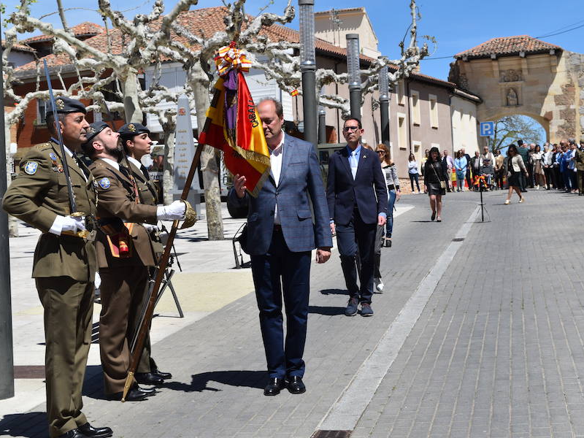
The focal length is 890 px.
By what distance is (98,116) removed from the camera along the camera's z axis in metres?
48.2

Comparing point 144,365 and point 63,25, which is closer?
point 144,365

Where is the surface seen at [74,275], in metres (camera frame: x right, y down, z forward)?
(-1.17, 0.30, 4.77)

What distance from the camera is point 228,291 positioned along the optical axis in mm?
11193

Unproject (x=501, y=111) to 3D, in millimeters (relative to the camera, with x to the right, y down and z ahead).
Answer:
(13872, -7142, 59202)

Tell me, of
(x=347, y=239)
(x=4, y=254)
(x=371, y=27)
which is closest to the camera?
(x=4, y=254)

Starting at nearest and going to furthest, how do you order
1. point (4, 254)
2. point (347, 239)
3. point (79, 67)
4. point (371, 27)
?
point (4, 254)
point (347, 239)
point (79, 67)
point (371, 27)

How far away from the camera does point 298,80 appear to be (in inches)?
1022

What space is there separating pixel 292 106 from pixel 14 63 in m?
18.7

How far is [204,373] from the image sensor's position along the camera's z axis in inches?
258

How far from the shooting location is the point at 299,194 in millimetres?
5977

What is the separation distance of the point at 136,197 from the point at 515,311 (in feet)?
14.3

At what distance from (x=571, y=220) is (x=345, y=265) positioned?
12.4 metres

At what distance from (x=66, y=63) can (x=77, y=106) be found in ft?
144

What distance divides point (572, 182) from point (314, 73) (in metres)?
21.3

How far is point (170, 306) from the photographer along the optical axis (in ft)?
32.8

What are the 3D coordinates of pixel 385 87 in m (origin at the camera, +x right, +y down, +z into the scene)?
(3.02, -4.24, 28.90)

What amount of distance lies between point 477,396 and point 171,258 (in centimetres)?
324

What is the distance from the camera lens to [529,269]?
39.2ft

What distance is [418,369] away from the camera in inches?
250

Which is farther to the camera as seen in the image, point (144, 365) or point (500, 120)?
point (500, 120)

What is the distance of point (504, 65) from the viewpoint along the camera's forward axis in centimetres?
5830
